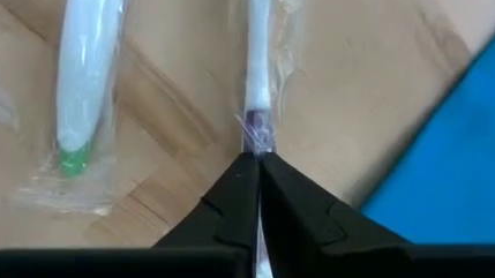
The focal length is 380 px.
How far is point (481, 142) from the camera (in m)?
0.120
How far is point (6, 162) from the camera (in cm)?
11.1
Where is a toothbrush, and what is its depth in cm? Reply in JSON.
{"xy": [89, 42], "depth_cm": 10.0}
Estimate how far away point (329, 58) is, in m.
0.111
